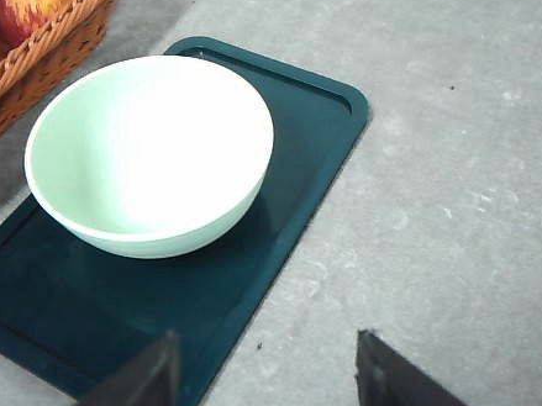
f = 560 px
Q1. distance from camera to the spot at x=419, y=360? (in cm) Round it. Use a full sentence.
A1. The distance between the camera and the spot at x=419, y=360 comes out to 30 cm.

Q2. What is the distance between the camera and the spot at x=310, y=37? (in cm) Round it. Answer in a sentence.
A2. From the lens, the spot at x=310, y=37 is about 45 cm away.

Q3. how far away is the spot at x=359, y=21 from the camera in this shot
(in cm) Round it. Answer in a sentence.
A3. Along the camera's viewing axis, the spot at x=359, y=21 is 46 cm out.

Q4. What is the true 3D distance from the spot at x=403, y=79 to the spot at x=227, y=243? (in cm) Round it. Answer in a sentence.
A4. The distance from the spot at x=403, y=79 to the spot at x=227, y=243 is 19 cm.

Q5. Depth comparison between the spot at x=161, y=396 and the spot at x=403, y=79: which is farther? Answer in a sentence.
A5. Looking at the spot at x=161, y=396 and the spot at x=403, y=79, the one further back is the spot at x=403, y=79.

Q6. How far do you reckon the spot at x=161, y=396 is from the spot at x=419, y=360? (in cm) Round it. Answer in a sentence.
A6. The actual distance between the spot at x=161, y=396 and the spot at x=419, y=360 is close to 22 cm.

